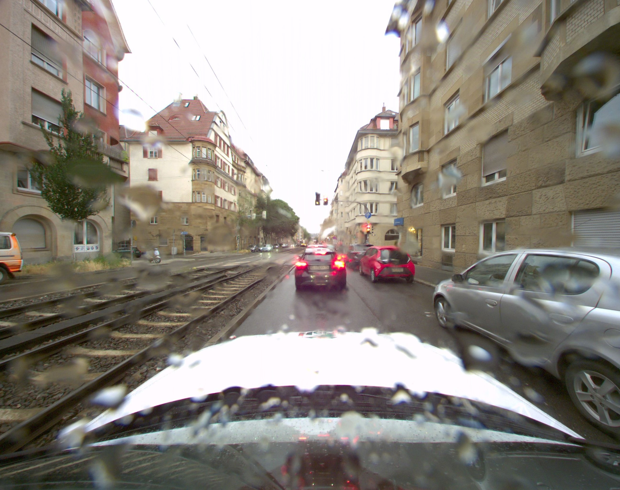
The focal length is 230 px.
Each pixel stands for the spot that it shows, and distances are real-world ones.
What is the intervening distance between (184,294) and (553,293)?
779cm

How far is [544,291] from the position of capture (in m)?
2.40

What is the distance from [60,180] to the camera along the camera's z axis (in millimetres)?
11240

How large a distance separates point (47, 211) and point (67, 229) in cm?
149

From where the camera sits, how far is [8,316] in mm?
5150

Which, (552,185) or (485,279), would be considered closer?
(485,279)

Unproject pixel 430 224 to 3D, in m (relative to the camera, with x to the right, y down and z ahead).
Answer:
(6.87, -1.15, 13.77)

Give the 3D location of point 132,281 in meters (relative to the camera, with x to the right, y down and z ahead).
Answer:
(-7.49, 1.51, 9.55)

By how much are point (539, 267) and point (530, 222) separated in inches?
241

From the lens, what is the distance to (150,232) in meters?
34.6

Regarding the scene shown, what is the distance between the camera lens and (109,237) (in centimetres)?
1820

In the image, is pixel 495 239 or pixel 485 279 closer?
pixel 485 279

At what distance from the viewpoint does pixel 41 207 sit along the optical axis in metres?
13.7

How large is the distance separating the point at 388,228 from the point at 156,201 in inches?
1367

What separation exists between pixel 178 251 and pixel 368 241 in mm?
28349

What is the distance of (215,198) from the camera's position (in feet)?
122

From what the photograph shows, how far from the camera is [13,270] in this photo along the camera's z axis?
351 inches

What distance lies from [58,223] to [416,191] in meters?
23.6

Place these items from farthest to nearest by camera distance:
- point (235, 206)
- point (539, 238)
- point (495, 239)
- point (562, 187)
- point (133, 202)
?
point (235, 206)
point (133, 202)
point (495, 239)
point (539, 238)
point (562, 187)

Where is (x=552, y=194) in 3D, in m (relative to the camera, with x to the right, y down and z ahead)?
(6.81, -1.39, 6.63)

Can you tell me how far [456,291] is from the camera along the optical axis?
3.86m

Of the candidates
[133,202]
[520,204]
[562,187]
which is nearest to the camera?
[562,187]

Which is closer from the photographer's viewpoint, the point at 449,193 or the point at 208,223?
the point at 449,193
